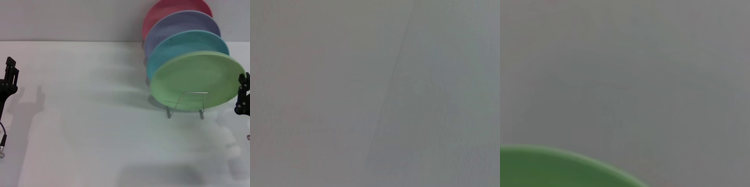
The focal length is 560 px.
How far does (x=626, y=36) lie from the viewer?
455mm

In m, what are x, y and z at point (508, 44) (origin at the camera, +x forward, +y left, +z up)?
(0.499, 0.102, 0.042)

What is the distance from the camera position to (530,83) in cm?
49.3

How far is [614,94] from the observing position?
46.5 centimetres

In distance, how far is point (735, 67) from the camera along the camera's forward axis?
1.452 ft

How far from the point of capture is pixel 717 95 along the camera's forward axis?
447mm

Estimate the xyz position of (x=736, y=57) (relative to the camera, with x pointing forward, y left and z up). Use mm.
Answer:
(442, -87, 28)

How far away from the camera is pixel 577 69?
47.8cm

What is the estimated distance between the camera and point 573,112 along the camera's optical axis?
1.579ft

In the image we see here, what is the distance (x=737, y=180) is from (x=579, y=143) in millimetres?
135

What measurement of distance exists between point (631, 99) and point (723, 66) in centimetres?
7.9

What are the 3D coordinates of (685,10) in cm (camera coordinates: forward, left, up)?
(44.1, -4.7, 6.4)

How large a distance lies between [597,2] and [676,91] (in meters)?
0.095

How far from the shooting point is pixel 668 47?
1.469 feet

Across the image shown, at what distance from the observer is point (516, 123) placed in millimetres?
498

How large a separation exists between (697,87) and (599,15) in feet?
0.320
